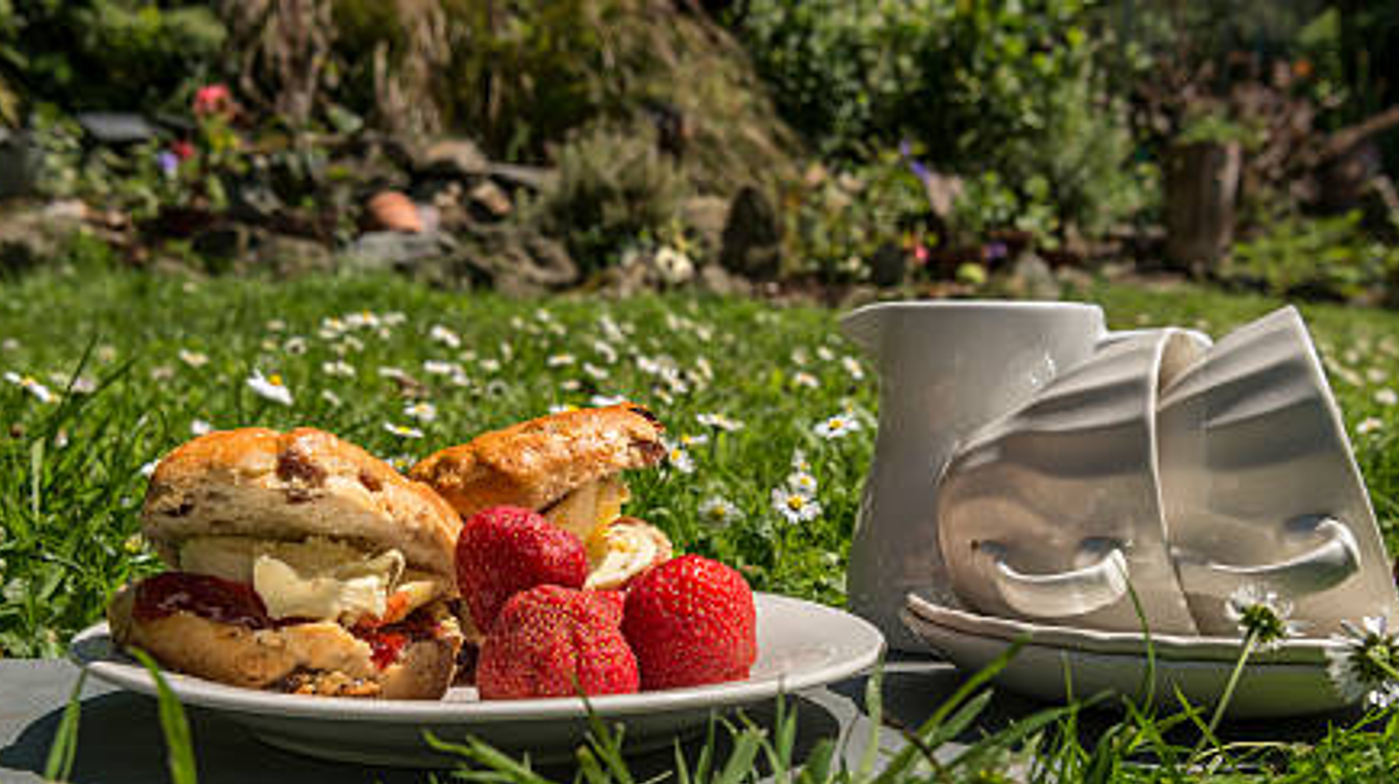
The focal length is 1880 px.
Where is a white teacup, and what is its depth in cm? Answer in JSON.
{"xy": [1268, 483], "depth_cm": 44.4}
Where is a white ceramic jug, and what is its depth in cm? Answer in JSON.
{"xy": [937, 419], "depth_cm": 52.6}
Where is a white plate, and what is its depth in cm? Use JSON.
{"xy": [512, 724], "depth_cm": 39.3}
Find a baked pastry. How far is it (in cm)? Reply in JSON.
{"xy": [297, 570], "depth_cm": 42.7}
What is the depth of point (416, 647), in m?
0.435
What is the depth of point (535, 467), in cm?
46.7
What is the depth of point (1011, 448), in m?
0.468
